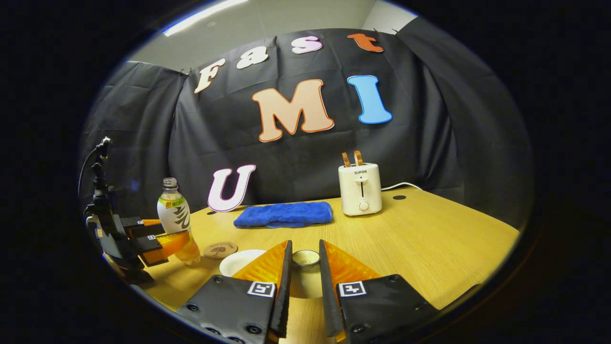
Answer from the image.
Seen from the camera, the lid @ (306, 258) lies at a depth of twelve centimetres.
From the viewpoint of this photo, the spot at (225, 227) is forty-eight centimetres away.
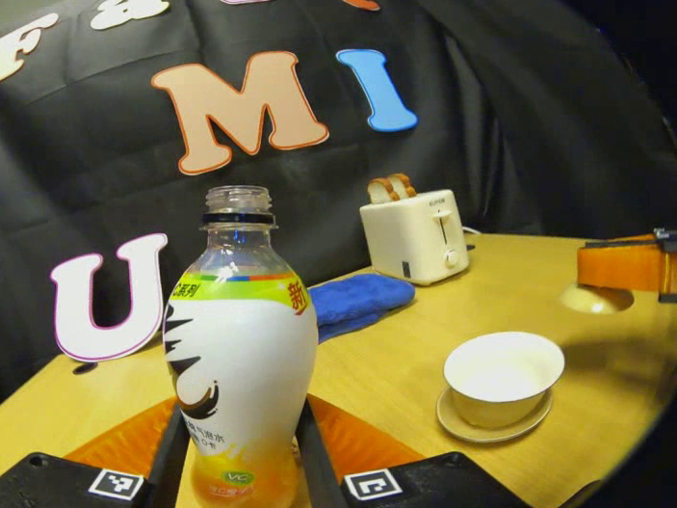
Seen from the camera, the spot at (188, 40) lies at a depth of fifty-four centimetres.
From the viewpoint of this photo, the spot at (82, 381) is thirty-two centimetres away.
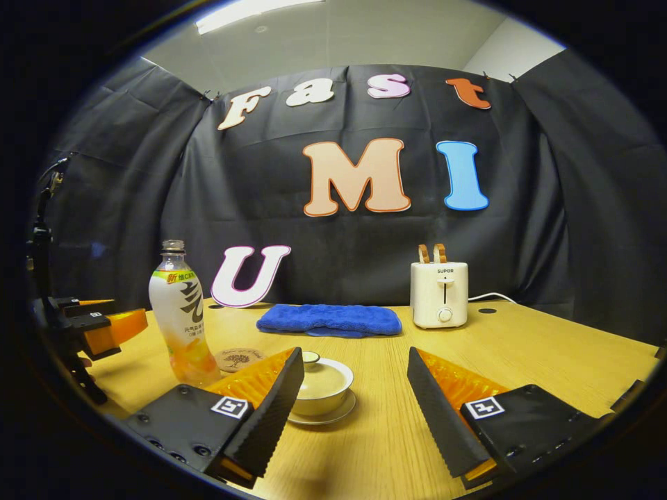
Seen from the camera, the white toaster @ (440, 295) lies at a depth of forty-four centimetres.
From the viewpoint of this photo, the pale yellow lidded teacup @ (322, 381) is seventeen centimetres away.
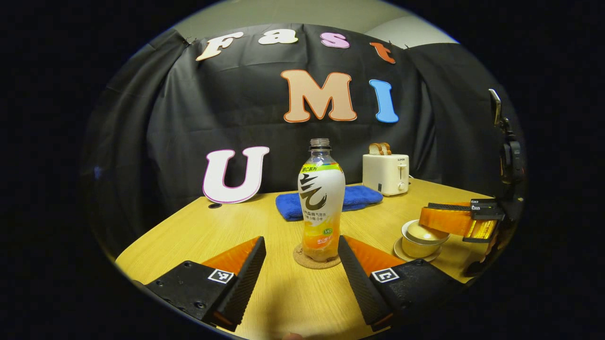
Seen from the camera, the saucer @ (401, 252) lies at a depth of sixteen centimetres.
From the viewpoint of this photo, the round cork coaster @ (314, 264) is nineteen centimetres away.
